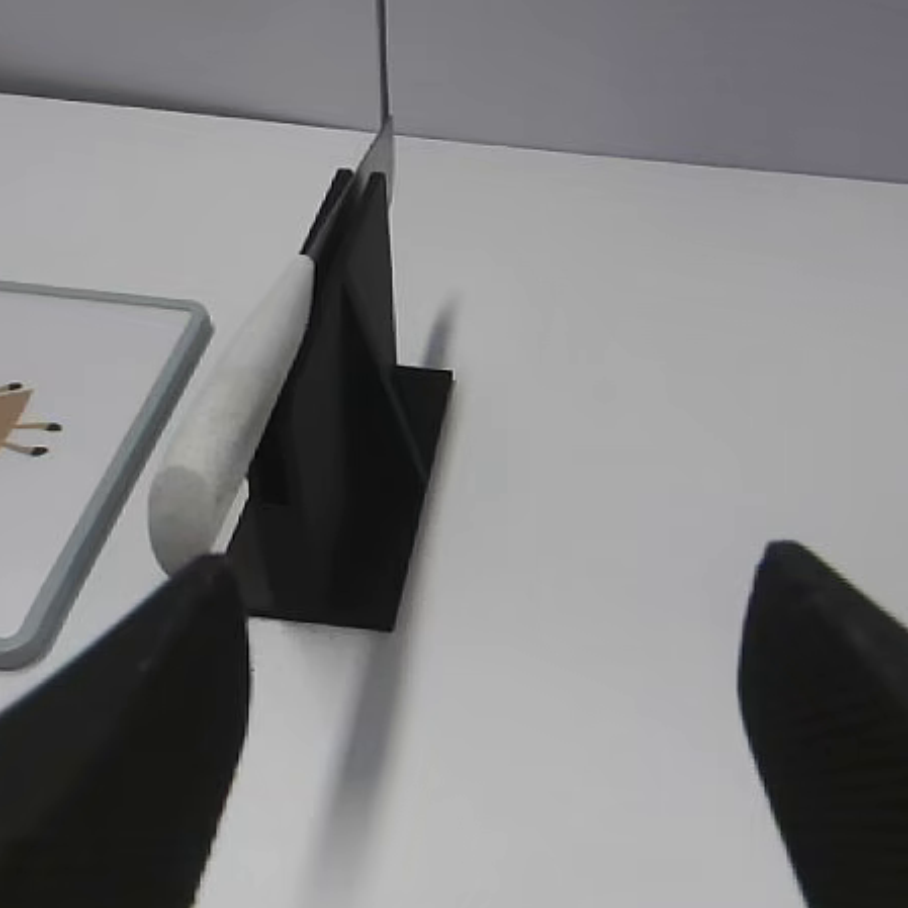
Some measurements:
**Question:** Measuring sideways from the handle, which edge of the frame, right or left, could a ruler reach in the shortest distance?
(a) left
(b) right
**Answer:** a

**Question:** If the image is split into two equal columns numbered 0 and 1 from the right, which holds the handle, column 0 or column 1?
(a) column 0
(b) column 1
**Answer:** b

